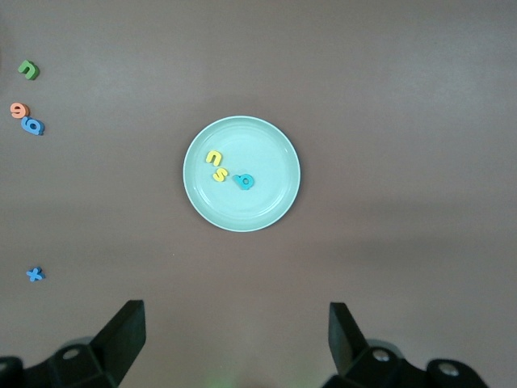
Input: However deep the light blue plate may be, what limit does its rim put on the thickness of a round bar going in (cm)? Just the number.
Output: 18.7
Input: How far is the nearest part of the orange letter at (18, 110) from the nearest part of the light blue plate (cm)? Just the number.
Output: 28.0
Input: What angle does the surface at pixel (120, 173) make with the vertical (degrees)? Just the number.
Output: 90
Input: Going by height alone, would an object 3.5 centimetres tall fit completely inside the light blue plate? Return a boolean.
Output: false
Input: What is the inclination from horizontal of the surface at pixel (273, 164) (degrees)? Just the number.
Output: 6
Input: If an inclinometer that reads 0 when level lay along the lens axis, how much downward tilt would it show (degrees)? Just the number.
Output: 78
